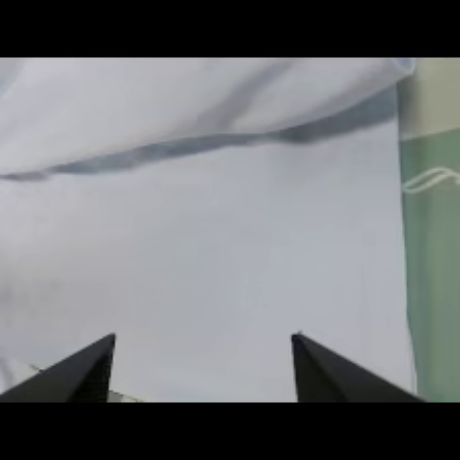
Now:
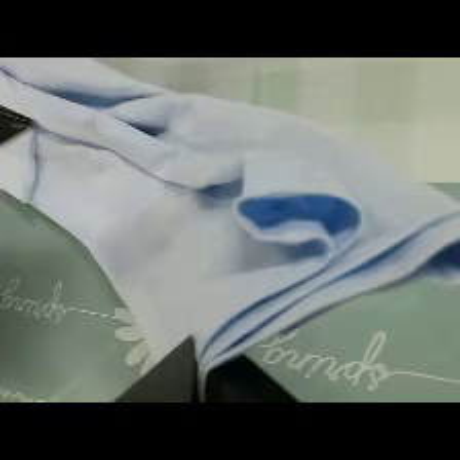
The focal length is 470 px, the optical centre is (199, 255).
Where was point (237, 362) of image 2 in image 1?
on the gripper
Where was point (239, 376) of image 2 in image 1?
on the gripper
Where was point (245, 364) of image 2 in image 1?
on the gripper
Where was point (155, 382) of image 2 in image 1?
on the gripper
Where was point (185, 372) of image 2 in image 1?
on the gripper
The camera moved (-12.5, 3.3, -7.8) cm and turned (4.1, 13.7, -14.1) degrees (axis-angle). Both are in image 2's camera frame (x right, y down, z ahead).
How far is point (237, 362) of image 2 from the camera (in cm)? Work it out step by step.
Same point in image 1: it moves with the camera, so can't triangulate
Estimated depth ≈ 16.2 cm
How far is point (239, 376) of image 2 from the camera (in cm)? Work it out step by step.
Same point in image 1: it moves with the camera, so can't triangulate
Estimated depth ≈ 15.0 cm
